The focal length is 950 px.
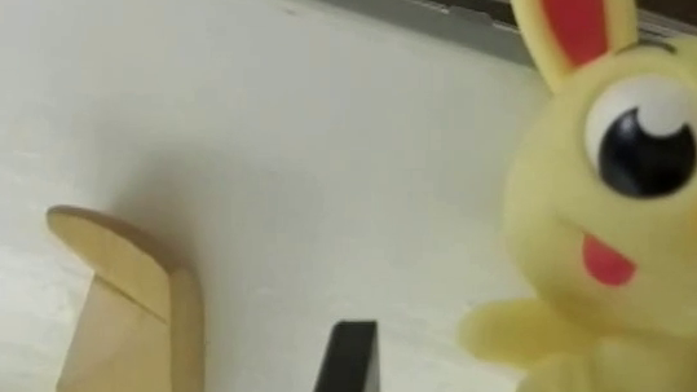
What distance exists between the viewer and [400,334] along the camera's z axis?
19.6cm

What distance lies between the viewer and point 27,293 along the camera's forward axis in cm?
20.7

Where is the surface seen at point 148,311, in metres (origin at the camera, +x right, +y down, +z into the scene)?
(-0.037, 0.022, 0.183)

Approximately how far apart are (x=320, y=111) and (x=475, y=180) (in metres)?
0.033

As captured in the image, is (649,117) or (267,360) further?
(267,360)

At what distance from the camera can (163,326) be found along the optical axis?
18.2cm

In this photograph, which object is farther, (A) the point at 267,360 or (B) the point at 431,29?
(A) the point at 267,360

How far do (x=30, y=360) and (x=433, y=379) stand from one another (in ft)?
0.285

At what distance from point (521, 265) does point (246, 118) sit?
64mm

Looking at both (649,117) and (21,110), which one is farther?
(21,110)

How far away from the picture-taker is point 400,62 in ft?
0.589

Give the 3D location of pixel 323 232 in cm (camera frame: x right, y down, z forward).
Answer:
(-0.5, 0.7, 19.2)

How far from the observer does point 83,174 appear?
0.197 meters

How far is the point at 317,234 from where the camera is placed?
0.192 meters

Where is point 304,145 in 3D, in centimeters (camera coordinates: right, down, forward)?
(-0.8, -1.0, 18.7)

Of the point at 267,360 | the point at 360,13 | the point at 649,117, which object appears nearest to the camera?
the point at 649,117

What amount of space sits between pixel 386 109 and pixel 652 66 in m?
0.056

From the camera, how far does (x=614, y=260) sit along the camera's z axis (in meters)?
0.138

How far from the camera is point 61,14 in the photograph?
0.187m

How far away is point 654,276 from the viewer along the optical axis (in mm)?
135

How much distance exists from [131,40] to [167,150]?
22mm

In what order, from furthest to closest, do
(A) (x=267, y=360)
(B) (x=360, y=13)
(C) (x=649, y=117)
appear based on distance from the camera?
1. (A) (x=267, y=360)
2. (B) (x=360, y=13)
3. (C) (x=649, y=117)

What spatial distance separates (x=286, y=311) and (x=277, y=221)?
20 millimetres
